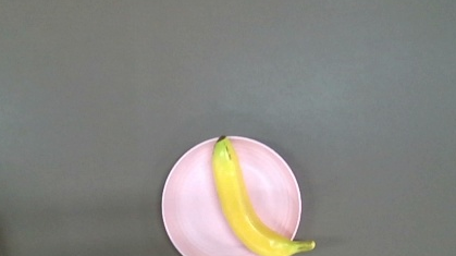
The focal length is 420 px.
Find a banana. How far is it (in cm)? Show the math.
Position in the image: (262, 241)
Edge pixels: (212, 163), (289, 255)
Size in the image = √((289 - 212)² + (255 - 163)²) = 120 px
Actual size ≈ 16.4 cm
Depth = focal length × actual size / size in the image = 420 × 16.4 / 120 = 57.4 cm
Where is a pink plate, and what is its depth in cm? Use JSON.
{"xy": [199, 231], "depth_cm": 61.2}
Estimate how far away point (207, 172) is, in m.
0.612
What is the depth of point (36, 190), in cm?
63.2
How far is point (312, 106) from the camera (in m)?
0.614
